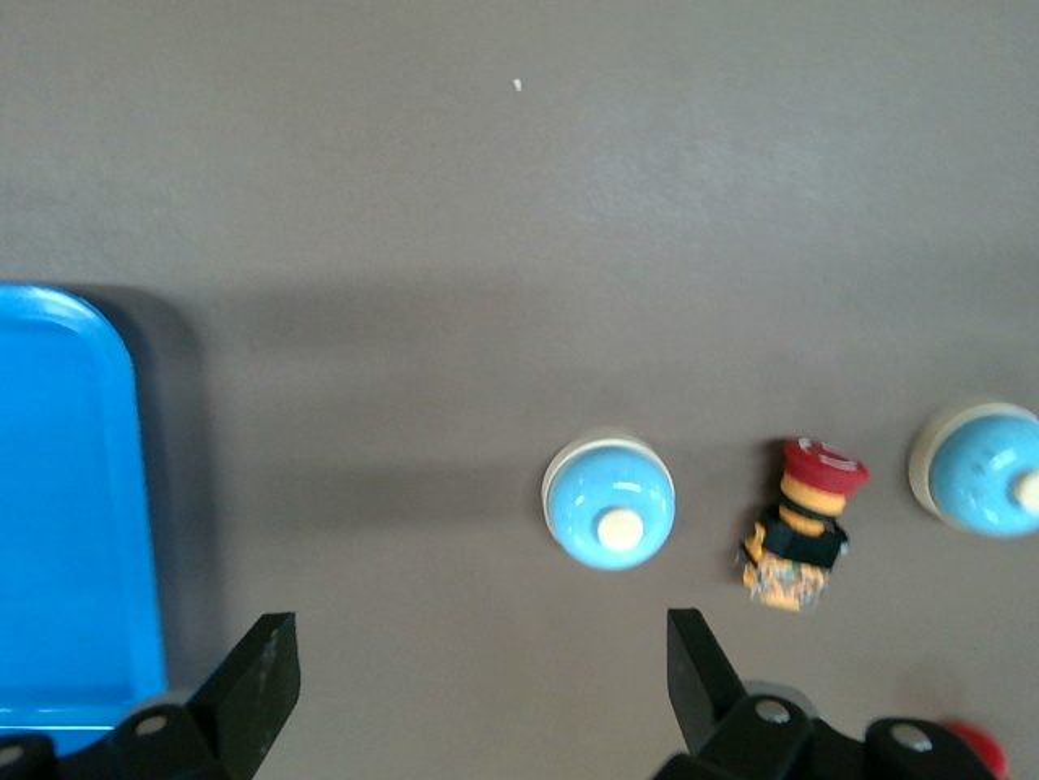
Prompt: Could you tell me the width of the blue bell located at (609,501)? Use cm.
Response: 6.2 cm

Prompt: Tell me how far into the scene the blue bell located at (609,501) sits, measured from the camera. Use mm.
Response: 277 mm

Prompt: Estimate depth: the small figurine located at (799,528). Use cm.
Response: 29.6 cm

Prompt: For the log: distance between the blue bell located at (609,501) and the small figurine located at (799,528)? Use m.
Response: 0.096 m

